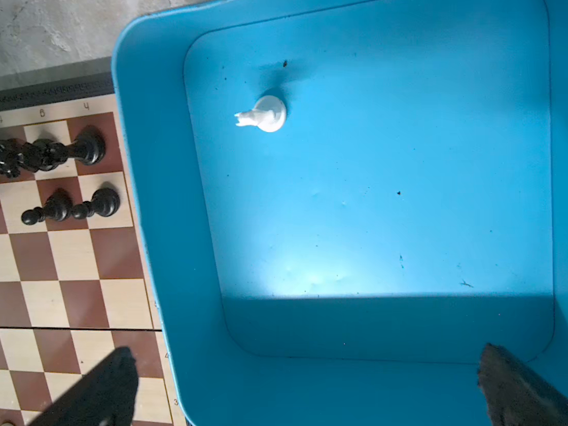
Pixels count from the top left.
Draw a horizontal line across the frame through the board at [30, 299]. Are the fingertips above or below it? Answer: below
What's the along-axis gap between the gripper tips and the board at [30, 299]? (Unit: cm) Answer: 10.9
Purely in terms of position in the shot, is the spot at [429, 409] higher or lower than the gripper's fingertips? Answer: lower
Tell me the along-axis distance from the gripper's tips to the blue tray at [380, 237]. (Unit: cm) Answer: 9.2
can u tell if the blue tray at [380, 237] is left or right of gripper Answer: right
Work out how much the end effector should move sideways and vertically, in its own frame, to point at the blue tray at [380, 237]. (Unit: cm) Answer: right 4.2, down 3.0
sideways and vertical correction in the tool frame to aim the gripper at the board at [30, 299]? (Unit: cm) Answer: left 18.1, down 8.9
